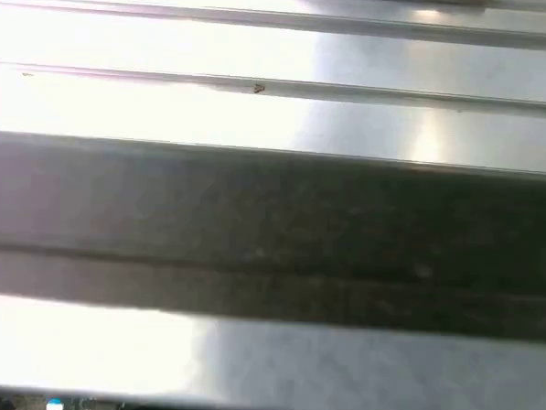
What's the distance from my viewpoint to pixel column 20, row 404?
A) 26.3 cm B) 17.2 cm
B
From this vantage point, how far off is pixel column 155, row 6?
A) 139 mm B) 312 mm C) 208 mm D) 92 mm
C
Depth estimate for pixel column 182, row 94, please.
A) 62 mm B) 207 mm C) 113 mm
B
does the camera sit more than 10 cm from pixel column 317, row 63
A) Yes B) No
A
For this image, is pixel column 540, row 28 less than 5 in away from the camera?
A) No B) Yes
A
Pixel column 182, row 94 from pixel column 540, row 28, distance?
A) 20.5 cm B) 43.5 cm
A
